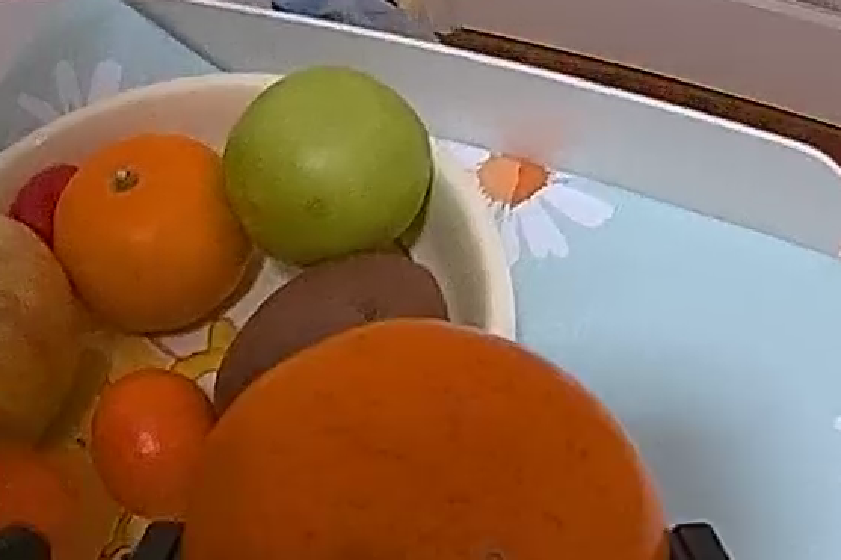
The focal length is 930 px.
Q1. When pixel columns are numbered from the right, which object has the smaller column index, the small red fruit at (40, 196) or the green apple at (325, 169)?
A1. the green apple

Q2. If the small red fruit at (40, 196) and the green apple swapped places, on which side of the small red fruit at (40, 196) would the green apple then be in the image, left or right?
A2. left

